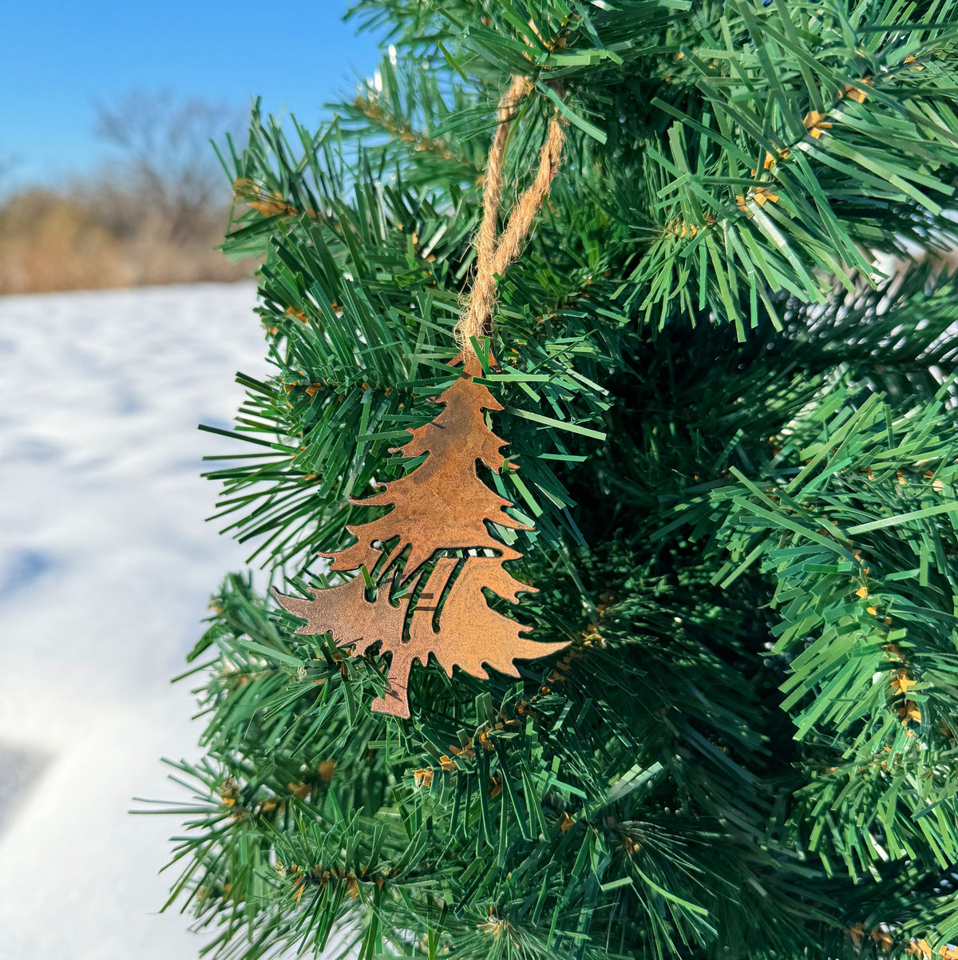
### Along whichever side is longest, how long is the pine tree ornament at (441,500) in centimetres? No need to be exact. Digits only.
16

